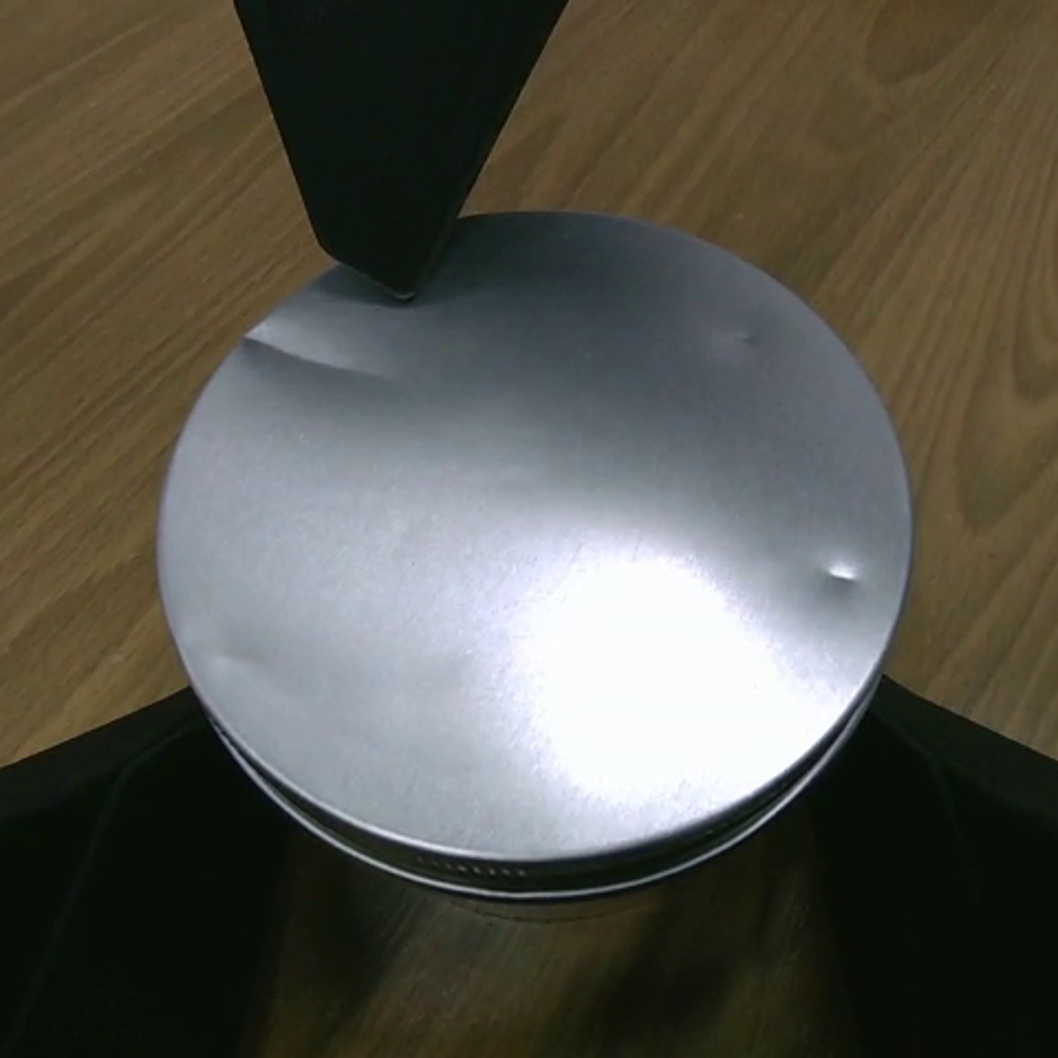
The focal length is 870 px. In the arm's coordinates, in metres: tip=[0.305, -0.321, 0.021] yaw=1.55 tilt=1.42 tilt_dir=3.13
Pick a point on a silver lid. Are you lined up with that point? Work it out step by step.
Silver lid: at (534, 545)
Spot straight below the gripper: (550, 648)
Offset right in the image ≈ 0.002 m
Offset up in the image ≈ -0.016 m, after correcting for the viewing angle (in raw pixels, the point is above the landing spot)
Image right, in the arm's axes = (cos(yaw), sin(yaw)) = (cos(1.55), sin(1.55)) = (0.021, 1.000)
Image up, in the arm's axes = (-sin(yaw), cos(yaw)) = (-1.000, 0.021)
Move = offset right × image right + offset up × image up = 0.002 × (0.021, 1.000) + (-0.016) × (-1.000, 0.021) = (0.016, 0.002) m
New position = tip + move = (0.305, -0.321) + (0.016, 0.002) = (0.321, -0.319) m
Length of the move = √(0.016² + 0.002²) = 0.016 m
Lined up (within 0.02 m)? 0.016 < 0.02, so yes
